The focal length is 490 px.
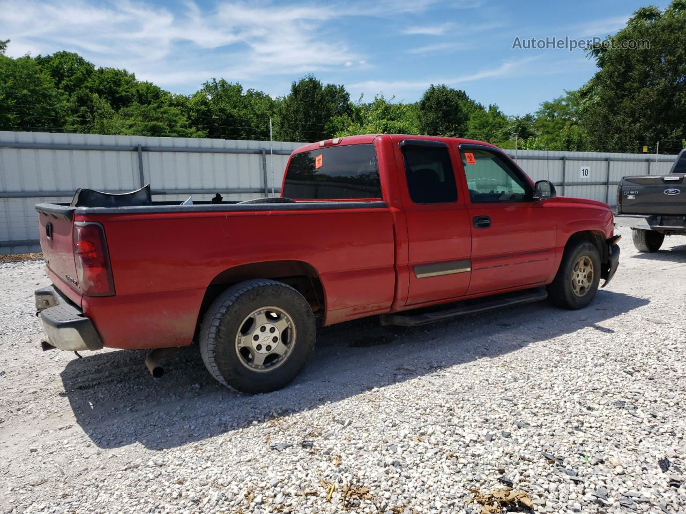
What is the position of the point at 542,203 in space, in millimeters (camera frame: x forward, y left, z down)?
(5164, -2082, -558)

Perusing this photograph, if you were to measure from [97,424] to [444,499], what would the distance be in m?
2.22

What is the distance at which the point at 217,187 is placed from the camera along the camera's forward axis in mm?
13086

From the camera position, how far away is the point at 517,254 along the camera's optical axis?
4.94m

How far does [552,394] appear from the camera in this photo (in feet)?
11.4

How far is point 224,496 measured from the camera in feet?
7.95

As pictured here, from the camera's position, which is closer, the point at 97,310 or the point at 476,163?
the point at 97,310

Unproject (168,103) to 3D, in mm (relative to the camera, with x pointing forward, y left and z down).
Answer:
(48406, 17100, -15051)

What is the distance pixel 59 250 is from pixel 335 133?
38016mm

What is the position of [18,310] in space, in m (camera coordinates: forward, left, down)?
(5.91, 3.89, 0.65)

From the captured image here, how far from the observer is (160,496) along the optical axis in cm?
244

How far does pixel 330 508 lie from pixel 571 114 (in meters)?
65.2

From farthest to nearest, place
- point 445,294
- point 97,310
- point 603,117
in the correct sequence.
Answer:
point 603,117, point 445,294, point 97,310

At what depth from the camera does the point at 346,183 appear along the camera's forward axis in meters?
4.46

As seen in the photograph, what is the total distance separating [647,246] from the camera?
10109 millimetres

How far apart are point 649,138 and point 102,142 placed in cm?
3919

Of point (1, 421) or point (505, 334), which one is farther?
point (505, 334)

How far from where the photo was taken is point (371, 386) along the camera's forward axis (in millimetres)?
3689

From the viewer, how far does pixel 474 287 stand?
468 centimetres

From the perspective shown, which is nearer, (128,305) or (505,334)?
(128,305)

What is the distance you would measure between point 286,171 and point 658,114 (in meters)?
41.5

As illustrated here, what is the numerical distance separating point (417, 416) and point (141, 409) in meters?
1.87

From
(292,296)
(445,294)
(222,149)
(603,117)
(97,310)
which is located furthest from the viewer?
(603,117)
